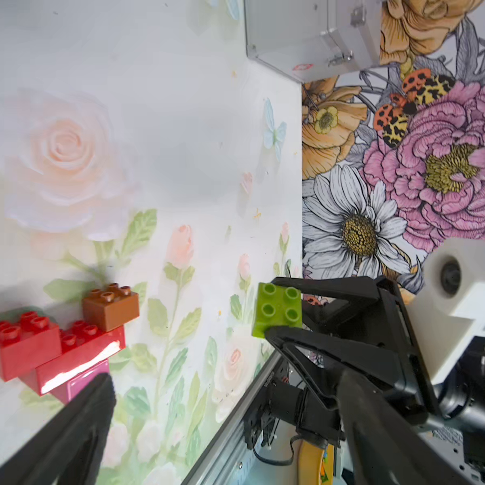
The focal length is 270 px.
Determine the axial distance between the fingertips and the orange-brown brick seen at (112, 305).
approx. 10.2 centimetres
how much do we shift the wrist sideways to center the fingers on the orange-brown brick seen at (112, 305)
9.0 centimetres to the left
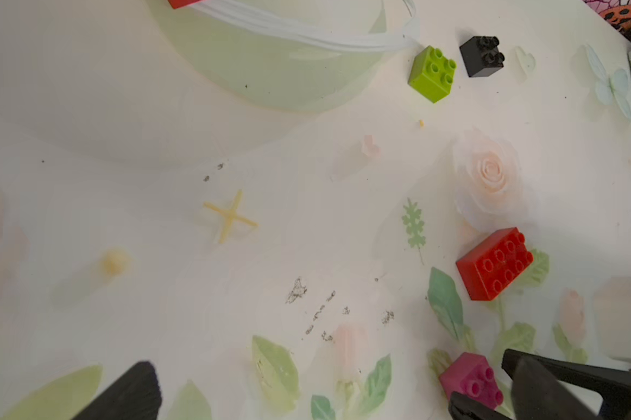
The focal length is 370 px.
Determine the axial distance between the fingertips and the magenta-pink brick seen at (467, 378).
approx. 10.5 centimetres
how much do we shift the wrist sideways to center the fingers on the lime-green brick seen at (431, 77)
7.9 centimetres to the right
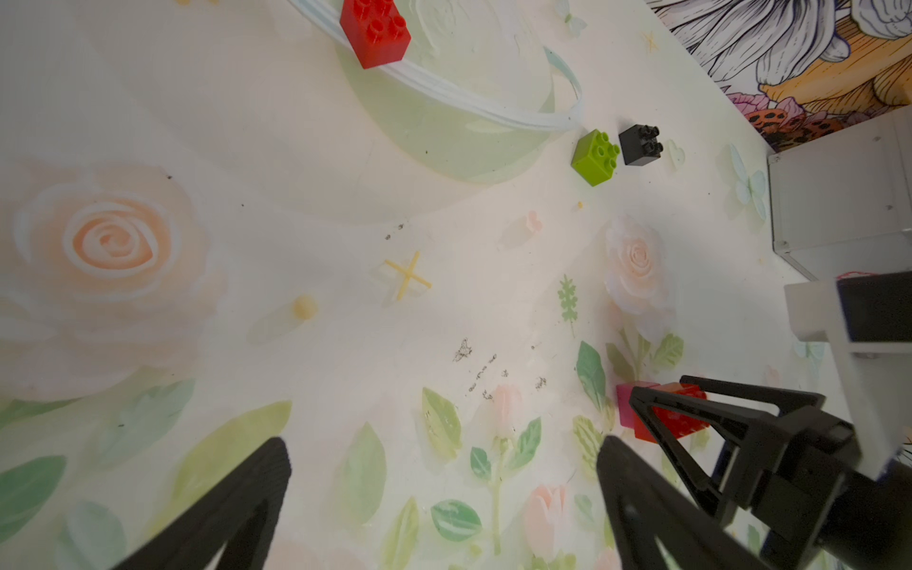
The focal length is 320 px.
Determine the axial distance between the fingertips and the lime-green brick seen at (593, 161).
approx. 23.0 centimetres
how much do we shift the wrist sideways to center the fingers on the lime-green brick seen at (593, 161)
13.0 centimetres to the right
